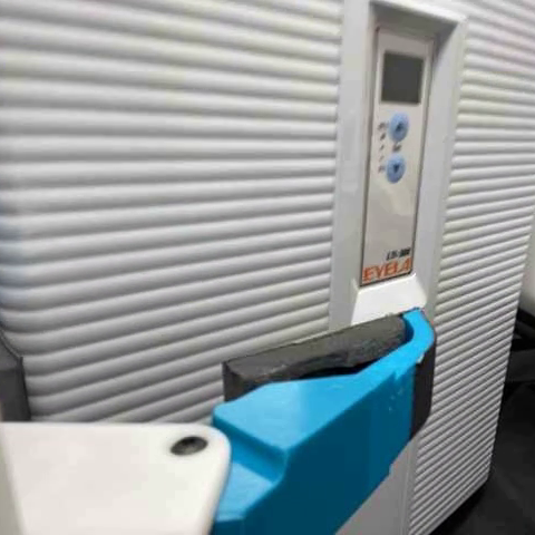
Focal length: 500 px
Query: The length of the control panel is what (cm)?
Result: 11.3 cm
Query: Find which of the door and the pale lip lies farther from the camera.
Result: the pale lip
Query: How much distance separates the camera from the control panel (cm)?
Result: 24.0 cm
